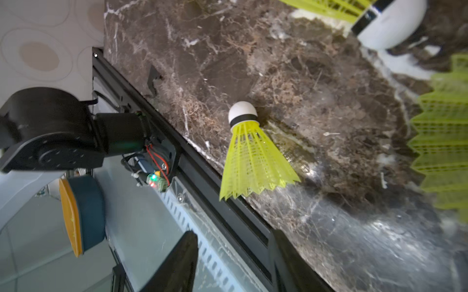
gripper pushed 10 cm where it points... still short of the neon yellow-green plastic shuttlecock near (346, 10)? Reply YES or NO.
NO.
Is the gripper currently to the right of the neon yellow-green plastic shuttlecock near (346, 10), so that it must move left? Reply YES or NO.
NO.
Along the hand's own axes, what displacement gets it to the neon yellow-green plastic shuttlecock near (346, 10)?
Right by 7.2 cm, up by 11.3 cm and forward by 6.8 cm.
